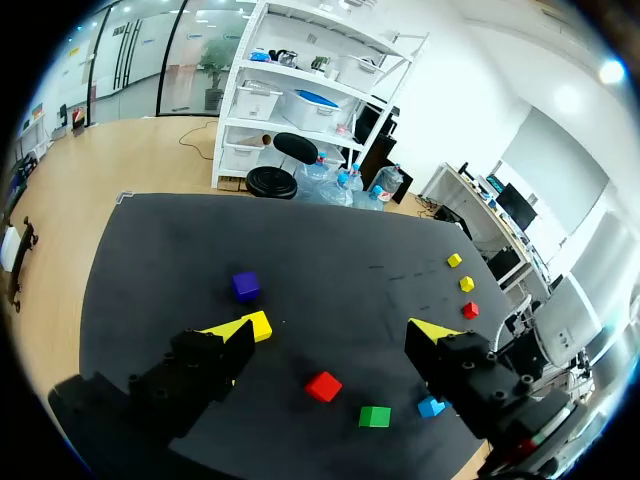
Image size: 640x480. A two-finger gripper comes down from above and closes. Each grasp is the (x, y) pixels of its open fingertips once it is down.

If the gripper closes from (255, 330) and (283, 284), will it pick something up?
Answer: No

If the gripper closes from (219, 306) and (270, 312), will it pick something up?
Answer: No

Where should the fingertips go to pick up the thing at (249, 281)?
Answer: [[226, 295], [262, 286]]

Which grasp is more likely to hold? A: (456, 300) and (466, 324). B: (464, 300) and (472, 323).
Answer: B

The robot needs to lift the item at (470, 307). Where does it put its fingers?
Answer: [[463, 302], [473, 322]]

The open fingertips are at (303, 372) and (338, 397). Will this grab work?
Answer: Yes

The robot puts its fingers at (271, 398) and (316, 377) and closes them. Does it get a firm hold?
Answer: No

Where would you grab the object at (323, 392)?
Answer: [[304, 374], [334, 399]]

